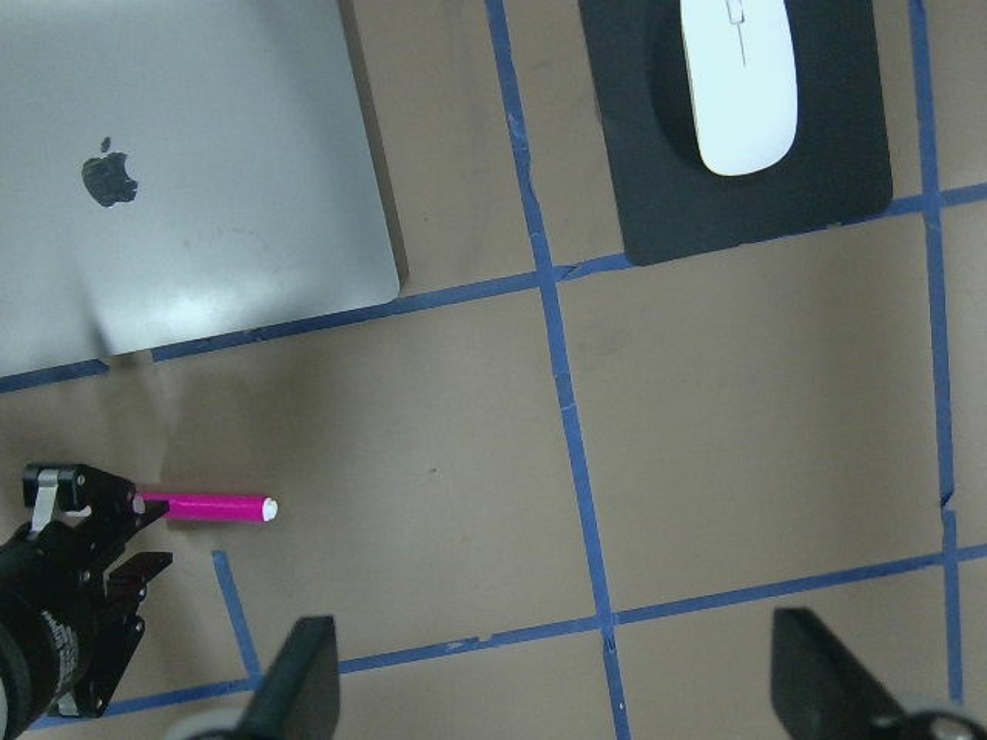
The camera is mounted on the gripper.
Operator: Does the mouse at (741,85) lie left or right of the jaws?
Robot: right
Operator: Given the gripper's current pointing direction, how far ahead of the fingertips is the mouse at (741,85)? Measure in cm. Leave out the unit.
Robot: 25.6
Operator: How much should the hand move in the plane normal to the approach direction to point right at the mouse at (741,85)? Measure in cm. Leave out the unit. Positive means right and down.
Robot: [12.4, -19.5]
